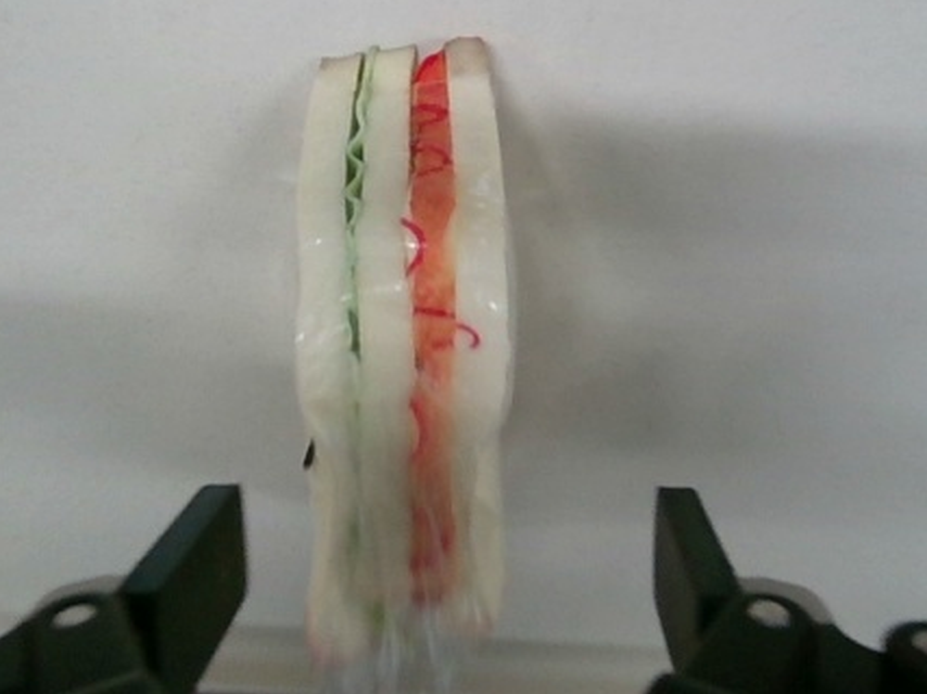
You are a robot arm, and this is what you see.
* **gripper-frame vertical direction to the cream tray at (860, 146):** up
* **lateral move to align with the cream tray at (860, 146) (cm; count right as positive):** 11.2
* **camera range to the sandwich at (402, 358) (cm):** 18.0
